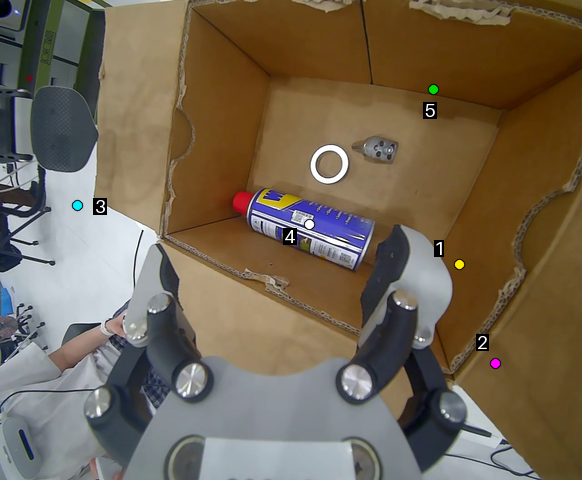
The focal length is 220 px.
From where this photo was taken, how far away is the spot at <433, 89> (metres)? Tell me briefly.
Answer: It's about 0.218 m away.
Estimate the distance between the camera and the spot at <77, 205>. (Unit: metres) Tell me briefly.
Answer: I'd say 1.654 m.
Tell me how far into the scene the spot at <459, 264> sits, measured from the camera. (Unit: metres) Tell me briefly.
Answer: Roughly 0.199 m from the viewpoint.
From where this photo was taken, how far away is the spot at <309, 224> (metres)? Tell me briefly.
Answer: Looks like 0.262 m.
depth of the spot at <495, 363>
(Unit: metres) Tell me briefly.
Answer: Roughly 0.118 m.
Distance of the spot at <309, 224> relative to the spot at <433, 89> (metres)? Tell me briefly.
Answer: About 0.200 m, straight-line.
